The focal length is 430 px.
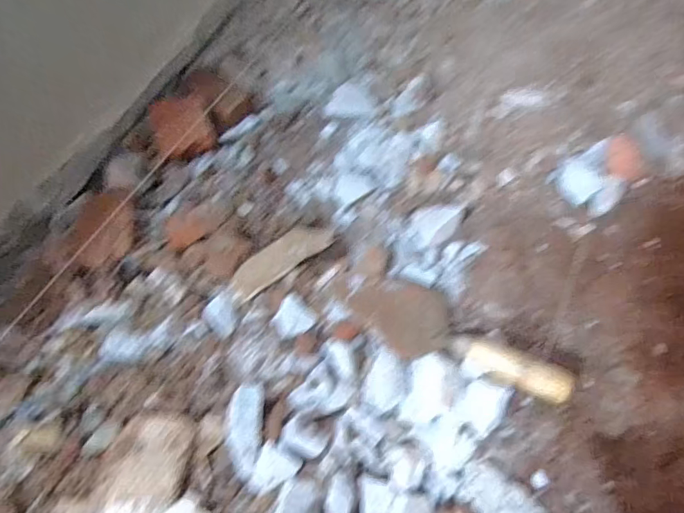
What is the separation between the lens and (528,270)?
591mm

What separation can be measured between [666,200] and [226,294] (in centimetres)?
67.4

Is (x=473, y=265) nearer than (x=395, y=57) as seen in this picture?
Yes

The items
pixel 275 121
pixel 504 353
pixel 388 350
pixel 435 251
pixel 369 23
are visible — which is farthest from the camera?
pixel 369 23

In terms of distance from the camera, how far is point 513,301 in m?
0.567

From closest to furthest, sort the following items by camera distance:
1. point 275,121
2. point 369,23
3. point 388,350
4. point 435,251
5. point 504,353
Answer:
point 504,353
point 388,350
point 435,251
point 275,121
point 369,23

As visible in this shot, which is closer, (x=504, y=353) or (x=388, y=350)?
(x=504, y=353)

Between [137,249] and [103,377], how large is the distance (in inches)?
6.82

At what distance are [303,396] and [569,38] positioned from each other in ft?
2.617

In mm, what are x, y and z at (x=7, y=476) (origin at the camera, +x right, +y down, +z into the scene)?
(-371, 245, 510)

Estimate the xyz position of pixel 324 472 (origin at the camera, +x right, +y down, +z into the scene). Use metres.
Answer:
(-0.019, 0.257, 0.515)

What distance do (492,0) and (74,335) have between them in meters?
0.933

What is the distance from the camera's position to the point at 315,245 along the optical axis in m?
0.602

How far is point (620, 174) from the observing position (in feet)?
2.092

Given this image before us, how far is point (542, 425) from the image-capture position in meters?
0.478

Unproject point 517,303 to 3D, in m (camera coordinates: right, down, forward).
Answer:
(0.237, 0.064, 0.565)

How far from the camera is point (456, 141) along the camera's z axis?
27.82 inches

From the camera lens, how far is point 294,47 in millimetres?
845

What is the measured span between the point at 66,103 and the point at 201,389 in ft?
1.478

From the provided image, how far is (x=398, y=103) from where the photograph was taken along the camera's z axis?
2.454ft

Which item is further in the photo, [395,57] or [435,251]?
[395,57]

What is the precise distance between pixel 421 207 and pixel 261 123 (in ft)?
1.056

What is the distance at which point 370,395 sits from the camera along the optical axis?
1.817 ft
